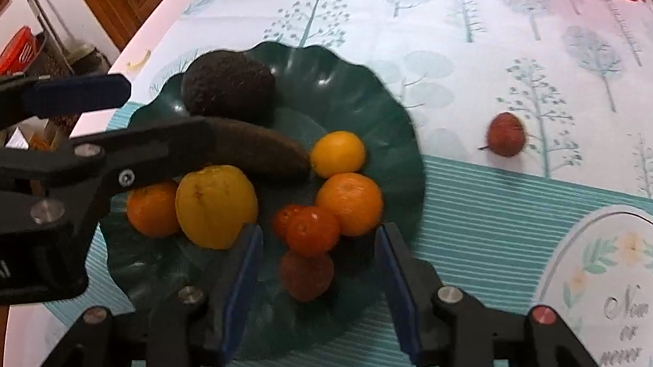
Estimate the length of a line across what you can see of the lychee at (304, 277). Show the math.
Physical size ≈ 3.0 cm
Opposite edges: (279, 276), (333, 279)
Size in the image = √((333 − 279)² + (279 − 276)²) = 54 px
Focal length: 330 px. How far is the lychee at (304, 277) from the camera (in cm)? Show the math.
Depth = focal length × physical size / size in the image = 330 × 3.0 / 54 = 18.3 cm
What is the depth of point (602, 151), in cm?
20.5
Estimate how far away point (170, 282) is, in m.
0.190
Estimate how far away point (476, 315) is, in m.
0.067
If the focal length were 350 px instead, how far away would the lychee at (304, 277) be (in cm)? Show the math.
Depth = focal length × physical size / size in the image = 350 × 3.0 / 54 = 19.4 cm
